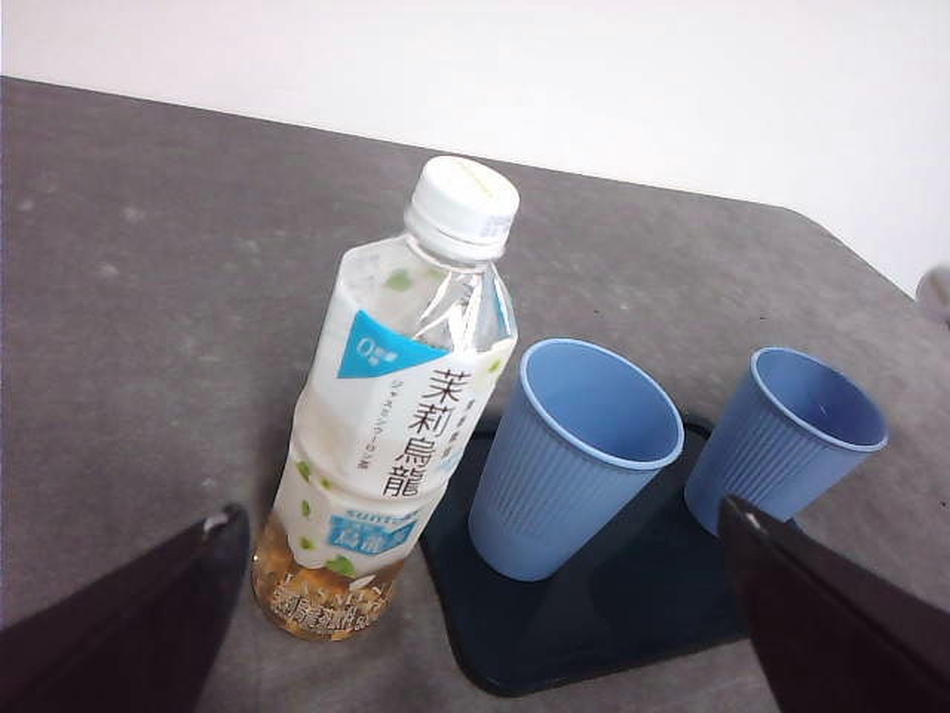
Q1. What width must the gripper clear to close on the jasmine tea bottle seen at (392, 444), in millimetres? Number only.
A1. 59

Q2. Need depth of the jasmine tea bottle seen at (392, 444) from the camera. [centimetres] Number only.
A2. 22.2

